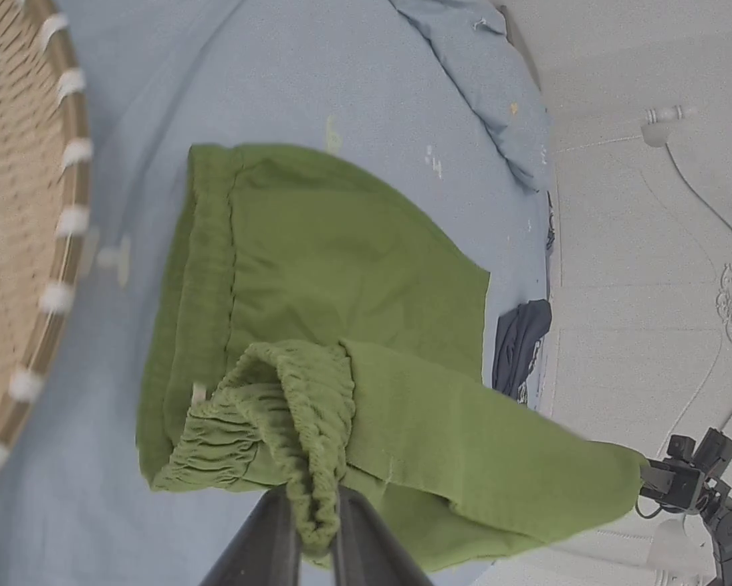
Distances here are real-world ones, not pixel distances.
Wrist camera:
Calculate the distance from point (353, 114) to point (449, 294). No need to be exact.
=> 0.26 m
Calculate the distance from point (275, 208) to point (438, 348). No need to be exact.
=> 0.28 m
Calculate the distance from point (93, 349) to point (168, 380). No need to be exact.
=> 0.04 m
